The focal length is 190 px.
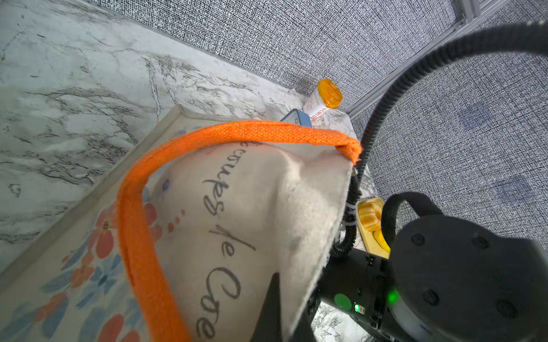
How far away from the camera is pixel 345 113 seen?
86.3 cm

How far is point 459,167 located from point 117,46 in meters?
0.95

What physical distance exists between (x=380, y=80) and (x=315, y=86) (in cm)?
29.6

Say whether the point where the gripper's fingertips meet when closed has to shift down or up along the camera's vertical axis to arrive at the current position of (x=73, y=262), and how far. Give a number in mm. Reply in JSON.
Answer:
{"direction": "down", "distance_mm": 33}

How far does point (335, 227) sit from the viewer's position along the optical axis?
0.260 ft

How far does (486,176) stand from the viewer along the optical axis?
1.915 ft

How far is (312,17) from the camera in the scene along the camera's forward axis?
508 mm

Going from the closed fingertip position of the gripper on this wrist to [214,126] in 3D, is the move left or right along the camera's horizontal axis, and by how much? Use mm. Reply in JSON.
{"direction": "left", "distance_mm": 38}

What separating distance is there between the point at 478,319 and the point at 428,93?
0.84 meters

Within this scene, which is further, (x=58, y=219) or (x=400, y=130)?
(x=400, y=130)

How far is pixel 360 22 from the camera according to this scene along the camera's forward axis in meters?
0.55

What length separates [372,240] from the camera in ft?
1.98

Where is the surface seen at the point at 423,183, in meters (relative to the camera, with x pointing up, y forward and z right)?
(-0.029, 0.703, 0.526)

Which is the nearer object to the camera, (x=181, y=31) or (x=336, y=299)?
(x=336, y=299)

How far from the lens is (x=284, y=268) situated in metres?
0.08

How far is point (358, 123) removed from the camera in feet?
2.88

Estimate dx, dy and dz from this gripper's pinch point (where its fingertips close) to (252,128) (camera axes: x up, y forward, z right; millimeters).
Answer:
(75, 13, -15)

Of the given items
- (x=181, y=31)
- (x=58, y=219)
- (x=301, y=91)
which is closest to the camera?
(x=58, y=219)

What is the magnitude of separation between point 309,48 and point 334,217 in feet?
2.08

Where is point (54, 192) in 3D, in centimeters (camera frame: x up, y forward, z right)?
(-2.1, 23.6, -27.8)

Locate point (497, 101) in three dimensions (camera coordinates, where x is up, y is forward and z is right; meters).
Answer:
(0.207, 0.572, 0.649)

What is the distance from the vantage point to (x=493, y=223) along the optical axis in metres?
0.57

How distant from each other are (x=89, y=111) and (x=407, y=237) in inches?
16.48

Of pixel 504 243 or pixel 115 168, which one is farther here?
pixel 115 168

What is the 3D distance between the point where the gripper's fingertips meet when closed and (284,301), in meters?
0.03

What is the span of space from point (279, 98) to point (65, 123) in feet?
1.55

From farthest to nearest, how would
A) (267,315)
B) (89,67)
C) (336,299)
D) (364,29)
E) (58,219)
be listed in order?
1. (364,29)
2. (89,67)
3. (58,219)
4. (336,299)
5. (267,315)
